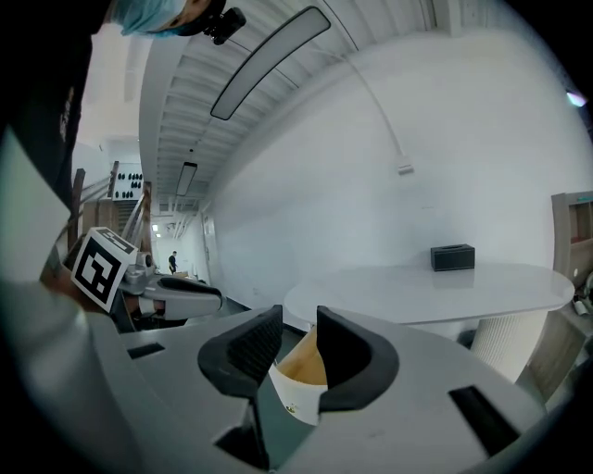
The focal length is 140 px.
Ranking the point at (325,220) and the point at (406,160) by distance from the camera, which comes out farther? -> The point at (325,220).
Ranking the point at (268,256) and the point at (297,248) by distance from the camera, which comes out farther? -> The point at (268,256).
Ranking the point at (376,175) and the point at (282,180) by distance from the camera, which comes out farther? -> The point at (282,180).
